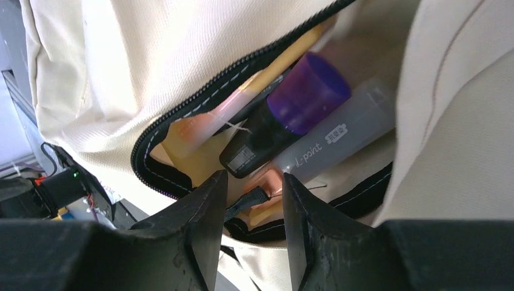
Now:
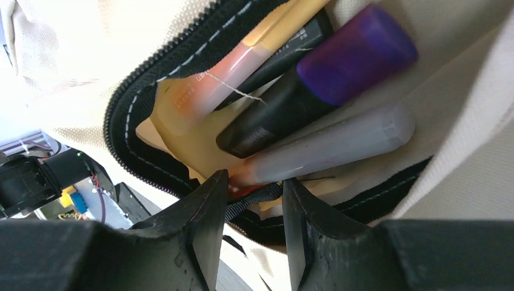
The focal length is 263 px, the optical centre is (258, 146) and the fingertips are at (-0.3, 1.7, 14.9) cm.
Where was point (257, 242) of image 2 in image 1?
[249, 246]
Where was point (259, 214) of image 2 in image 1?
[246, 222]
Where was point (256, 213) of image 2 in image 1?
[243, 221]
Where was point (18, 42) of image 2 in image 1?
[39, 78]
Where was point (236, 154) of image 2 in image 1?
[233, 173]
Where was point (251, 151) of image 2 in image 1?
[244, 171]
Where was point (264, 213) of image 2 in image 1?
[251, 220]
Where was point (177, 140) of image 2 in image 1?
[181, 161]
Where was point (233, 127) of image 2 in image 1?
[226, 150]
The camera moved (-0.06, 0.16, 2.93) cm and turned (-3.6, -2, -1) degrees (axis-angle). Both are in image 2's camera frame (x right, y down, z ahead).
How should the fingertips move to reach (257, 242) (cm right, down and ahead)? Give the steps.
Same point in image 1: (249, 246)
Lens distortion: small
Corrected for the turn = (249, 246) rotated by (3.6, 2, 1) degrees = (257, 227)
Shift in y = 227 - 242 = -15 px
Pixels from centre = 227 - 146 = 81 px
Depth = (focal length × move down - pixels from centre × move ahead) / shift = (263 × 0.16 - 81 × 2.93) / (-15) = (42.08 - 237.33) / (-15) = -195.25 / (-15) = 13.0 cm
Right of the camera = (x - centre x) × depth / focal length = (257 - 258) × 13.0 / 263 = 0.0 cm
Down from the camera = (y - centre y) × depth / focal length = (242 - 146) × 13.0 / 263 = 4.7 cm
From the fingertips = (right, down, depth) - fingertips = (0.0, 4.7, 13.0) - (-0.3, 1.7, 14.9) = (0.3, 3.0, -1.9) cm
Between the fingers? maybe
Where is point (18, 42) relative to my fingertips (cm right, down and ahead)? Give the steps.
Same point in image 1: (39, 78)
Lens distortion: small
Corrected for the turn = (39, 78) rotated by (3.6, 2, 1) degrees = (52, 59)
Shift in x = 52 - 18 = 34 px
Pixels from centre = 52 - 258 = -206 px
Depth = (focal length × move right - pixels from centre × move ahead) / shift = (263 × (-0.06) - (-206) × 2.93) / 34 = (-15.78 - (-603.58)) / 34 = 587.8 / 34 = 17.3 cm
Right of the camera ≈ -16.0 cm
Down from the camera ≈ -6.9 cm
From the fingertips = (right, down, depth) - fingertips = (-16.0, -6.9, 17.3) - (-0.3, 1.7, 14.9) = (-15.7, -8.6, 2.4) cm
Between the fingers? no
